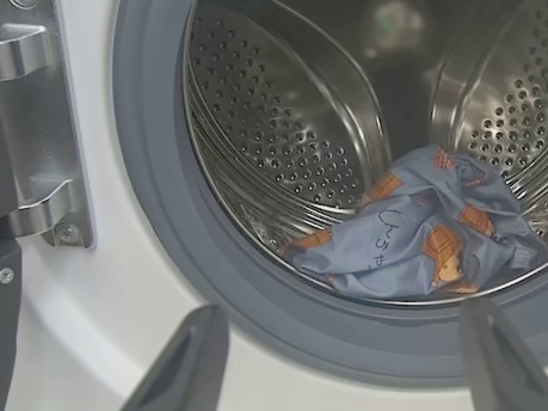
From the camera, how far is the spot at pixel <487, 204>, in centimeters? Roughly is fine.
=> 42 centimeters
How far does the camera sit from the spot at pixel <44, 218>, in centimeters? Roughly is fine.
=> 29 centimeters
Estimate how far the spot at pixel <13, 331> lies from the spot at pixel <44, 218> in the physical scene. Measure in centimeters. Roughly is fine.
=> 5 centimeters
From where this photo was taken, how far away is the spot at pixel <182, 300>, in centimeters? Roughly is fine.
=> 33 centimeters
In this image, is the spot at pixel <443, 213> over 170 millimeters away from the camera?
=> Yes
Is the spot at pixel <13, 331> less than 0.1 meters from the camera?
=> No
